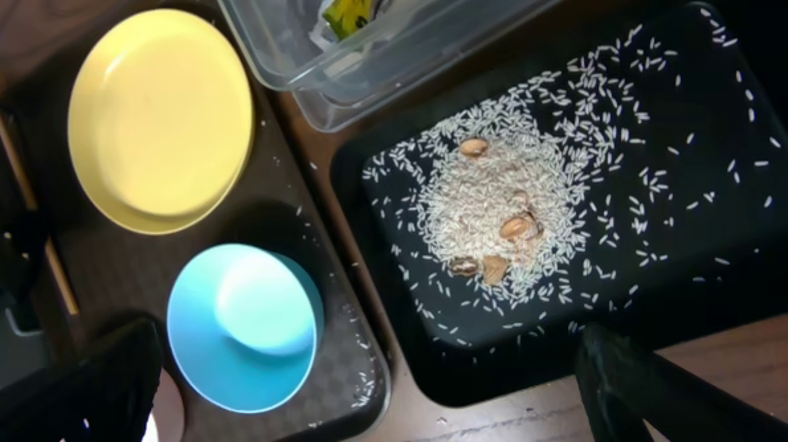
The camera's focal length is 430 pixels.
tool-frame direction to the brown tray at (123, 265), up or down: down
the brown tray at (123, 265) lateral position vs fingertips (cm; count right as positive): -21.8
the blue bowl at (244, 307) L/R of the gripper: left
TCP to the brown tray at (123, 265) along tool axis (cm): 25.4
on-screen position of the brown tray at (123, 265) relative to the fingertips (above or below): above
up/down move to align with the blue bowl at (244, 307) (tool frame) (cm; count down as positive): 15.2
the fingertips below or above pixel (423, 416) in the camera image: above
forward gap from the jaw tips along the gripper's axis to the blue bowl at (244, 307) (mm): 209
